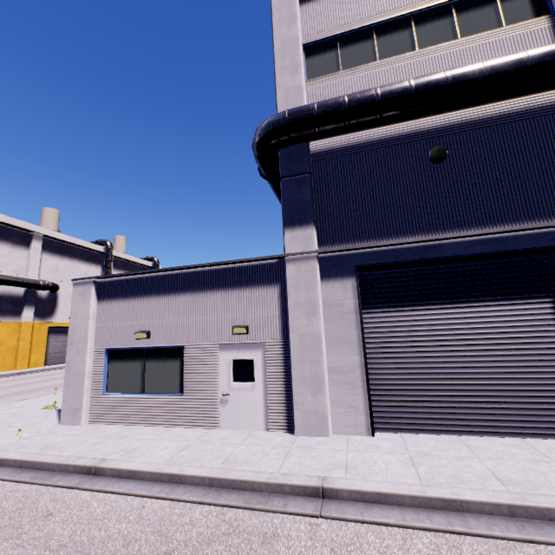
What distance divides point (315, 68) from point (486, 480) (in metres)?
11.9

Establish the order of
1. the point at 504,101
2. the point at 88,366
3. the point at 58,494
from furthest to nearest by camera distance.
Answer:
the point at 88,366, the point at 504,101, the point at 58,494

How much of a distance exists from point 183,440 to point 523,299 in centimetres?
946

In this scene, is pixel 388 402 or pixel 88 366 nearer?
pixel 388 402

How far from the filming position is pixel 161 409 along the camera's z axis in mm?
8648

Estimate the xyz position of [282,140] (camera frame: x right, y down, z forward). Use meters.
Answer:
(0.14, -4.07, 8.27)

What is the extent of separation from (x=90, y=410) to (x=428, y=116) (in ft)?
45.3

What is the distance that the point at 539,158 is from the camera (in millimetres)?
7133

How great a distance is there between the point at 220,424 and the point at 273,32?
43.0 feet

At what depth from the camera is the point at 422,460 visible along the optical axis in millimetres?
5648

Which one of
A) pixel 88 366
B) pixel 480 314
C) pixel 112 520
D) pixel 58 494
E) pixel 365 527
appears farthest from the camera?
pixel 88 366

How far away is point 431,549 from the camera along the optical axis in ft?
12.3

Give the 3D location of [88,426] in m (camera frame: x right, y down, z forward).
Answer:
(-6.10, 4.81, 8.98)

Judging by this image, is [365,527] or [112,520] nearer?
[365,527]

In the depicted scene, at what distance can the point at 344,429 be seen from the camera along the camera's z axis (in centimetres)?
723

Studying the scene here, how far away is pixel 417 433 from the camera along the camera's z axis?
23.1 ft

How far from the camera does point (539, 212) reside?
693 centimetres

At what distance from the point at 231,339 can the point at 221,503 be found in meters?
4.14

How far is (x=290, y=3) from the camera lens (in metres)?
9.77

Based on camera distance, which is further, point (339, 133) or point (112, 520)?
point (339, 133)

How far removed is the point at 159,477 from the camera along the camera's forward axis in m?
5.70

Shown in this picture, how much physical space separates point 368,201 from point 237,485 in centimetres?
758

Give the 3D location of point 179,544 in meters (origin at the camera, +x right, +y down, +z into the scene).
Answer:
(-1.43, 3.92, 4.07)
